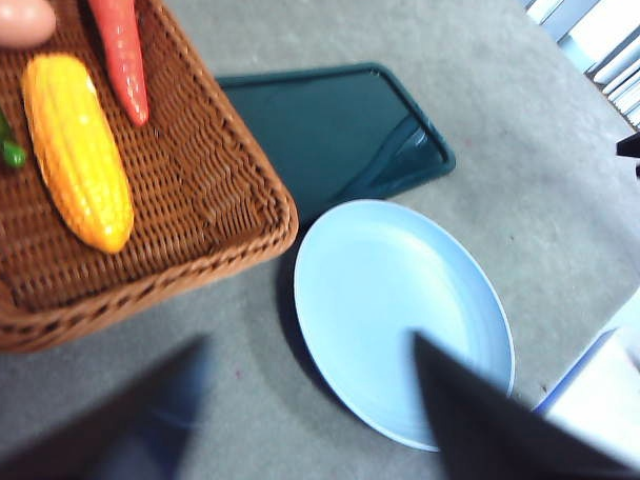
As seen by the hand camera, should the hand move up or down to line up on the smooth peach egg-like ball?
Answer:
up
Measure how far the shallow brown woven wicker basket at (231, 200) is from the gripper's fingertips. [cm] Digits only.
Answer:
23.0
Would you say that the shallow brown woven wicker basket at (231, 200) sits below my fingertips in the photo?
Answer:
no
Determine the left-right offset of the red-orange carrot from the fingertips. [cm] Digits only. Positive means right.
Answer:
-14.1
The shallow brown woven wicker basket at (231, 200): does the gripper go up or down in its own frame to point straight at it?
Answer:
down
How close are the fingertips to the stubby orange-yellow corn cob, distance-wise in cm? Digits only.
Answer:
22.1
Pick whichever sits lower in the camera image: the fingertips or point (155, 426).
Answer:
point (155, 426)
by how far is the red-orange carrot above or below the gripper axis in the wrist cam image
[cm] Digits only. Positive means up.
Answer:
7.6
